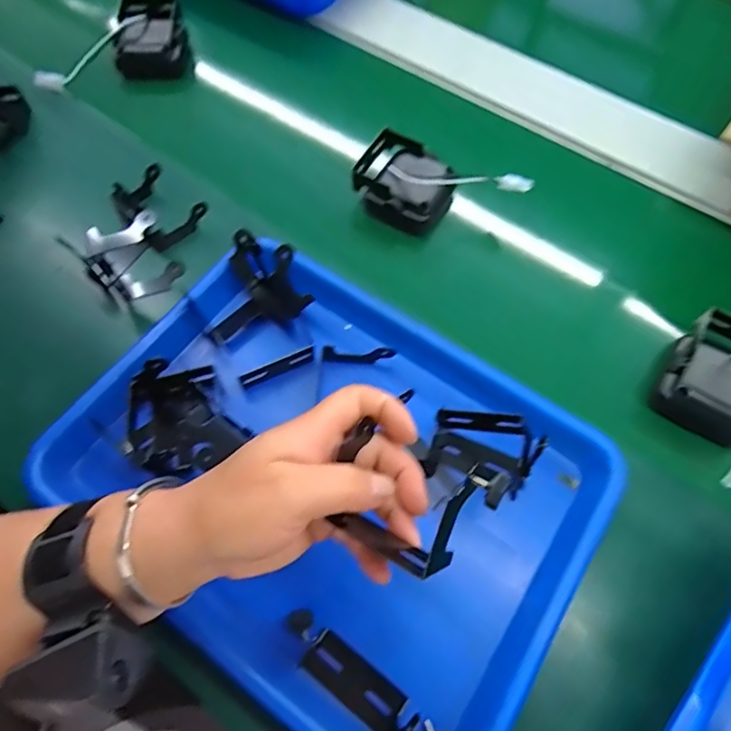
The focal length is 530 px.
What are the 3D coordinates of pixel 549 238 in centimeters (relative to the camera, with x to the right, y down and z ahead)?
(34.7, -24.1, 100.0)

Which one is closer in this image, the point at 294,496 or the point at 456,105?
the point at 294,496

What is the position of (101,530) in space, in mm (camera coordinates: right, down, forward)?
(-127, 79, 254)

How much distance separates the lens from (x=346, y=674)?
1.039 feet

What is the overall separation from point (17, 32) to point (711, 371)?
1.041 metres

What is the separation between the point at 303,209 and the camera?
775 millimetres

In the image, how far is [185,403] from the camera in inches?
15.57

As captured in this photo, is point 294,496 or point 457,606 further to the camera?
point 457,606

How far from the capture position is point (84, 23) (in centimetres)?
93.1

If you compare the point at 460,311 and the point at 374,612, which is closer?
the point at 374,612

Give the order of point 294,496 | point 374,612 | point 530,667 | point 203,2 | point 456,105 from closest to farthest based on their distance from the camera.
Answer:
1. point 294,496
2. point 530,667
3. point 374,612
4. point 203,2
5. point 456,105

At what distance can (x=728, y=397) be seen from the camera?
1.311 feet

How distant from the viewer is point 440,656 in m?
0.324

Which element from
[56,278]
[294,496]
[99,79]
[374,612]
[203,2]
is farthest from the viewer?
[203,2]

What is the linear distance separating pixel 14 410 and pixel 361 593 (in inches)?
18.28

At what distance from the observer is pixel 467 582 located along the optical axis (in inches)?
13.50

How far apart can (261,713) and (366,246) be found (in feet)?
1.281

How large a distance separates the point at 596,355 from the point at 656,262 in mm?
566

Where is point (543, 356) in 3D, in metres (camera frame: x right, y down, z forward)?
(0.172, -0.009, 0.515)

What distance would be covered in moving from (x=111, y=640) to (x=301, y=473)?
0.112 m

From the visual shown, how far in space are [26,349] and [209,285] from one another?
269 mm

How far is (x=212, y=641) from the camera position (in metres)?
0.305

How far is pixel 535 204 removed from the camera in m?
0.969
